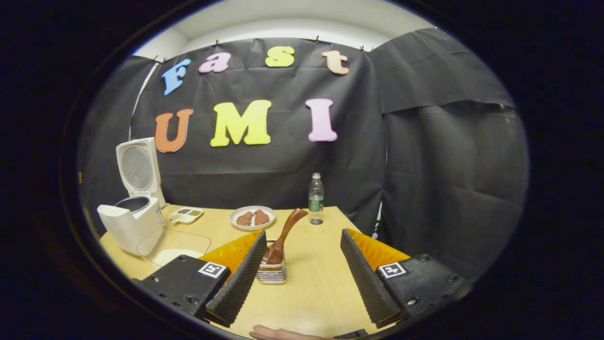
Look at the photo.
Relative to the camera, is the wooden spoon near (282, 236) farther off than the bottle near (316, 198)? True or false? false
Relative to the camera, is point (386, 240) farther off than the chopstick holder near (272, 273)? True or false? true
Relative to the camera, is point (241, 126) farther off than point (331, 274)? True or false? true
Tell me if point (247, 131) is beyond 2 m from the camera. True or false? false
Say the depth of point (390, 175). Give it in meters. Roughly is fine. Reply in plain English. 0.87 m from the camera.
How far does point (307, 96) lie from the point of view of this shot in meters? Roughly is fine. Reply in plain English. Depth: 0.80 m.
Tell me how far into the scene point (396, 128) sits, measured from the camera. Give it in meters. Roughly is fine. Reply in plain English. Around 0.78 m.
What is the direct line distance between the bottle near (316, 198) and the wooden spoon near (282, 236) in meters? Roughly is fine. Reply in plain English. Looks like 0.29 m.
